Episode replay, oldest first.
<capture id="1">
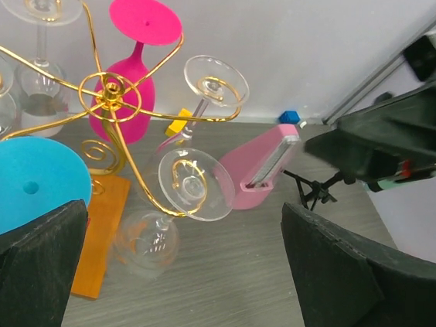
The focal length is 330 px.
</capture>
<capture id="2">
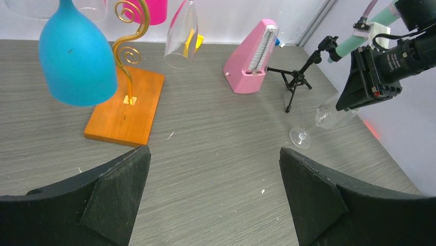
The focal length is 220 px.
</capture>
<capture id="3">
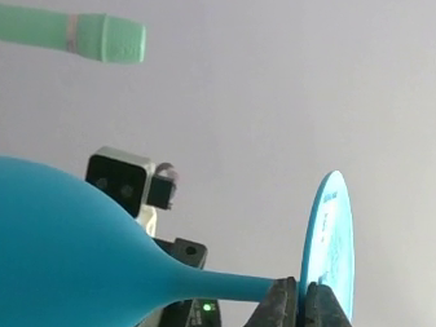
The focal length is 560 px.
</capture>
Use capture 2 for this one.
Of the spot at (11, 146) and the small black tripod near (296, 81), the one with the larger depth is the small black tripod near (296, 81).
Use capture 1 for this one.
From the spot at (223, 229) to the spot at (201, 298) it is 14 cm.
